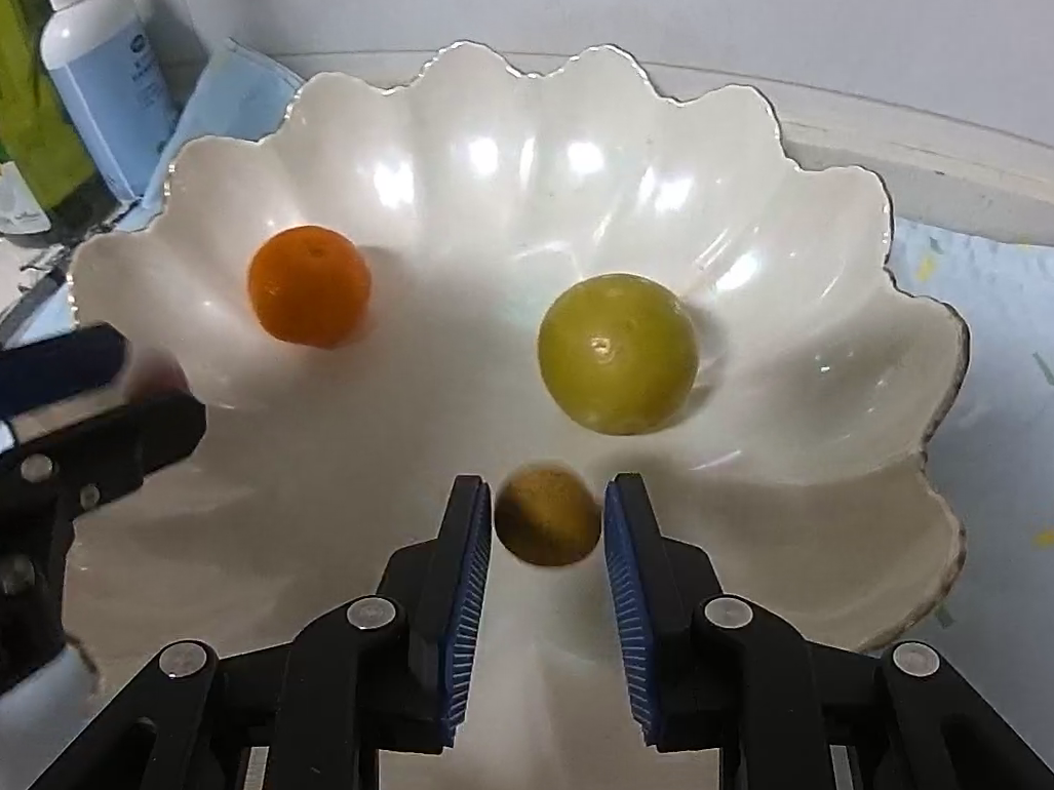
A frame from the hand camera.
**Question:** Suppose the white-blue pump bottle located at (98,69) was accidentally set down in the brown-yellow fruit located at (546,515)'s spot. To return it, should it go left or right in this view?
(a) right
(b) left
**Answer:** b

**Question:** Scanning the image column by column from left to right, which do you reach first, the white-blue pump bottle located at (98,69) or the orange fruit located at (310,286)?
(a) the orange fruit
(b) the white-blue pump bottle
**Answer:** b

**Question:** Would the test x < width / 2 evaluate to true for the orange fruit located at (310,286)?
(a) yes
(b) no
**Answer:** a

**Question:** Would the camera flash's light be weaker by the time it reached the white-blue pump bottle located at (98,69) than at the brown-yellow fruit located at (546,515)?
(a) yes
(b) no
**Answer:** a

